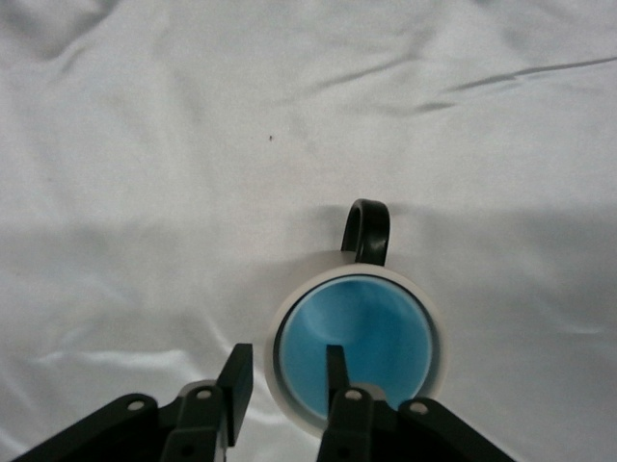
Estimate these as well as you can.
Tell me if the white mug located at column 289, row 386 is farther away than the blue cup located at column 359, row 340.
no
Estimate the true distance between the blue cup located at column 359, row 340 and the white mug located at column 289, row 386. No need to be exact.
I'd say 0.08 metres.
I want to know how far the surface at column 576, row 433 is from the surface at column 212, row 334. No need to be exact.
roughly 0.29 metres
Tell me how far into the scene the surface at column 556, row 305 sits, measured from the camera. No need to be exact.
It's roughly 0.28 metres from the lens.
Tell me the distance from the camera to the surface at column 19, row 157. No need to be exact.
The depth is 0.25 metres.
Can you tell how far the surface at column 117, row 167 is from the camera? No need to be exact.
The depth is 0.25 metres.
Estimate the camera's range to the surface at column 576, row 433. No need to be exact.
0.29 metres or so.
